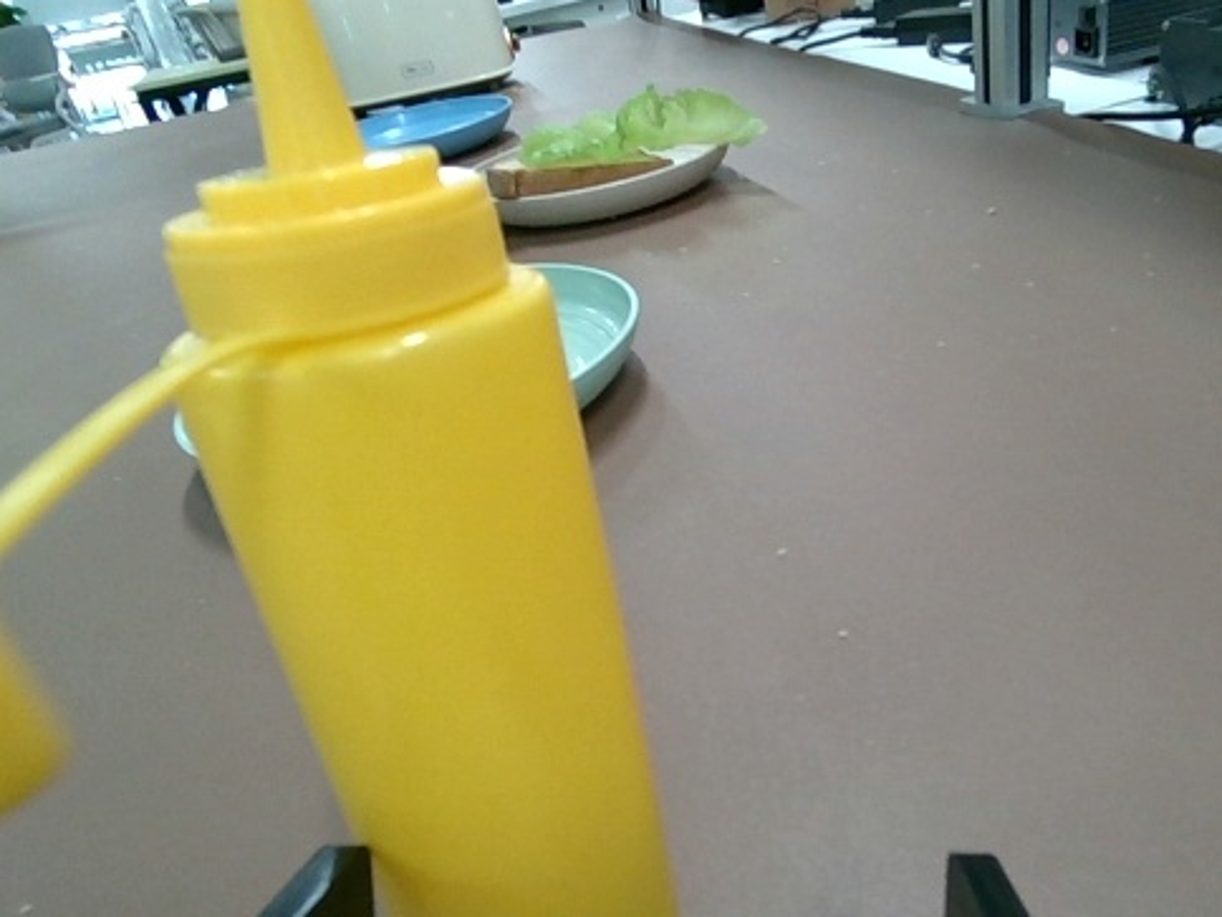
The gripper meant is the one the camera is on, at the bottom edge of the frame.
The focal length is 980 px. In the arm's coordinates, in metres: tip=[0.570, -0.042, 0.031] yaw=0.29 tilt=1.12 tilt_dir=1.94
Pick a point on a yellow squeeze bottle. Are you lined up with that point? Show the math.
Yellow squeeze bottle: pixel (438, 665)
Going straight down, the gripper lands at: (669, 872)
Offset right in the picture ≈ -0.012 m
Offset up in the picture ≈ -0.020 m, ignoring height (the point only appears above the landing spot because of the viewpoint)
Picture right, in the arm's axes = (cos(yaw), sin(yaw)) = (cos(0.29), sin(0.29)) = (0.958, 0.286)
Picture up, in the arm's axes = (-sin(yaw), cos(yaw)) = (-0.286, 0.958)
Move = offset right × picture right + offset up × picture up = -0.012 × (0.958, 0.286) + (-0.020) × (-0.286, 0.958) = (-0.006, -0.023) m
Goal = tip + move = (0.570, -0.042) + (-0.006, -0.023) = (0.564, -0.065) m
Length of the move = √((-0.006)² + (-0.023)²) = 0.024 m
Lined up (within 0.02 m)? 0.024 ≥ 0.02, so no
